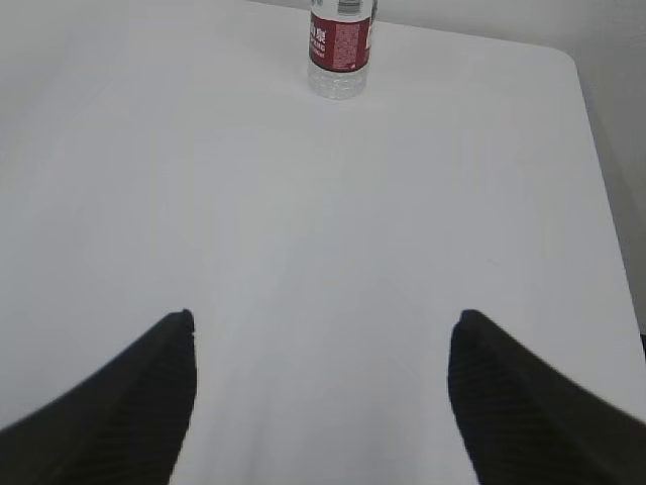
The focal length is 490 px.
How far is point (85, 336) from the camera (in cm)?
34.0
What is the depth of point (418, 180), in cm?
45.7
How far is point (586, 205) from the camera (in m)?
0.45
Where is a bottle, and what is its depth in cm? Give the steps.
Position in the image: (341, 22)
Edges: (310, 47), (369, 50)
Size in the image = √((369 - 310)² + (50 - 47)²) = 59 px
Actual size ≈ 5.9 cm
Distance from the camera = focal length · actual size / size in the image = 490 · 5.9 / 59 = 49.0 cm
